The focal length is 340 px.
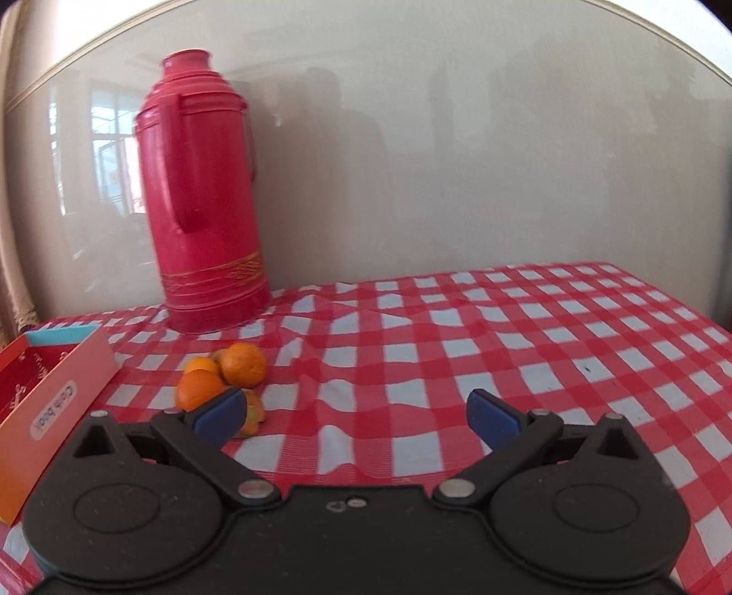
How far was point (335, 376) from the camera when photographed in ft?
0.939

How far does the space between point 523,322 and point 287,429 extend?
0.265 metres

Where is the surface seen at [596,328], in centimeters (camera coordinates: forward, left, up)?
(30.3, -25.8, -1.9)

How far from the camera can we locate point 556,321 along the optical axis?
0.332m

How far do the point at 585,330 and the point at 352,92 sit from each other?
0.444m

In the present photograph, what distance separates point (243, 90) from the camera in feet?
1.390

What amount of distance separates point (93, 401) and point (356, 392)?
0.883ft

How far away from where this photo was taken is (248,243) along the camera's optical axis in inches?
15.99

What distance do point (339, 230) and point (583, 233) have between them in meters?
0.436

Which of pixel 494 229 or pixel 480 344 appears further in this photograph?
pixel 494 229

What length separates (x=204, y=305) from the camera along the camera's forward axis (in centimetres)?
38.3

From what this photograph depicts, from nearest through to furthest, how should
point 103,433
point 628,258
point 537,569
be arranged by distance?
point 537,569, point 103,433, point 628,258

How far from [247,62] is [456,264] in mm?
468

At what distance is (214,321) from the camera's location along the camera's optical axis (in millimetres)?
390

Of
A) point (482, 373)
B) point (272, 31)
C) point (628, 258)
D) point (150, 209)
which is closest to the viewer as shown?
point (482, 373)

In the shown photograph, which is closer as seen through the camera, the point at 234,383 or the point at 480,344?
the point at 234,383

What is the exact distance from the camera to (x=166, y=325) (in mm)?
418

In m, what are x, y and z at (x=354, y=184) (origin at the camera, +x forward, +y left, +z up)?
(0.486, 0.005, 0.187)

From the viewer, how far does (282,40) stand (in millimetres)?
394

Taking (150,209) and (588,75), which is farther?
(588,75)

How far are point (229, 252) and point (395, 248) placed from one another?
25.3cm

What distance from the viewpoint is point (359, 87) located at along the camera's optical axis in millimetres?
429

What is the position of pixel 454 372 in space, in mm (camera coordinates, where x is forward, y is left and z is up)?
(274, -80, -52)
